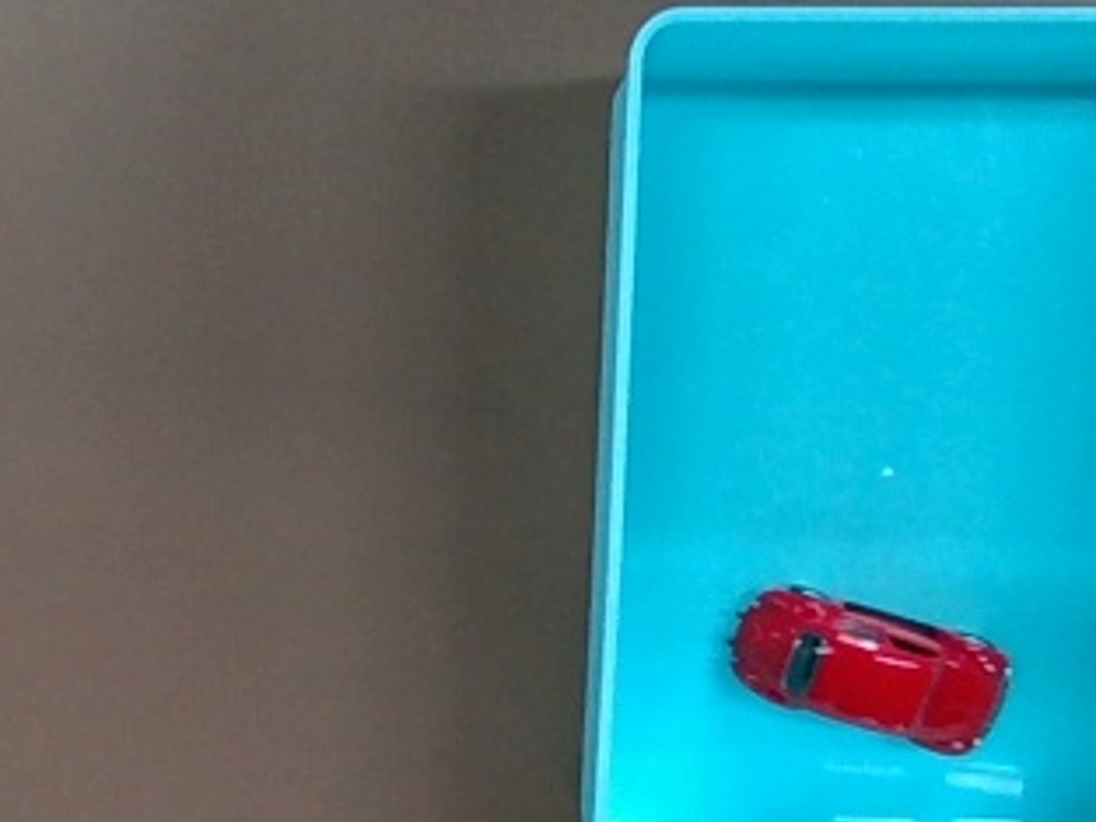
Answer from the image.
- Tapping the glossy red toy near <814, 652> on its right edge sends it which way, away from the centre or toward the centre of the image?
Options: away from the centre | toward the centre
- toward the centre
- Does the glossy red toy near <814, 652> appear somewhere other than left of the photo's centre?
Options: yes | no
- yes
